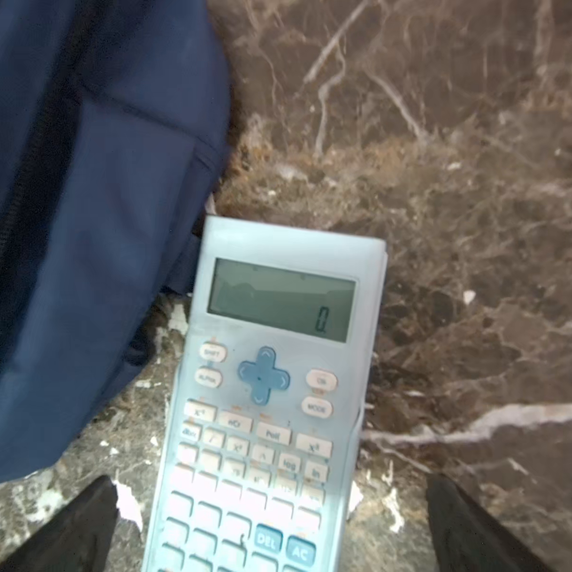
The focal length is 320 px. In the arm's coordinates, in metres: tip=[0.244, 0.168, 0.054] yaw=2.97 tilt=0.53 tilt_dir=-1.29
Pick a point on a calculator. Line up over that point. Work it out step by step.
Calculator: at (271, 378)
Where the gripper would land: (288, 421)
Gap right in the image ~ -0.007 m
Gap up in the image ~ 0.015 m
Image right, in the arm's axes = (cos(yaw), sin(yaw)) = (cos(2.97), sin(2.97)) = (-0.985, 0.171)
Image up, in the arm's axes = (-sin(yaw), cos(yaw)) = (-0.171, -0.985)
Move = gap right * image right + gap up * image up = -0.007 * (-0.985, 0.171) + 0.015 * (-0.171, -0.985) = (0.004, -0.016) m
Target = tip + move = (0.244, 0.168) + (0.004, -0.016) = (0.248, 0.152) m
Distance to move = sqrt(0.004**2 + (-0.016)**2) = 0.016 m
Already lined up (within 0.02 m)? 0.016 < 0.02, so yes
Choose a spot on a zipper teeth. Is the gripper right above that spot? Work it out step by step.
Zipper teeth: at (80, 26)
Where the gripper would land: (288, 421)
Gap right in the image ~ -0.062 m
Gap up in the image ~ 0.129 m
Image right, in the arm's axes = (cos(yaw), sin(yaw)) = (cos(2.97), sin(2.97)) = (-0.985, 0.171)
Image up, in the arm's axes = (-sin(yaw), cos(yaw)) = (-0.171, -0.985)
Move = gap right * image right + gap up * image up = -0.062 * (-0.985, 0.171) + 0.129 * (-0.171, -0.985) = (0.039, -0.138) m
Target = tip + move = (0.244, 0.168) + (0.039, -0.138) = (0.283, 0.030) m
Distance to move = sqrt(0.039**2 + (-0.138)**2) = 0.143 m
Lined up (within 0.02 m)? 0.143 >= 0.02, so no
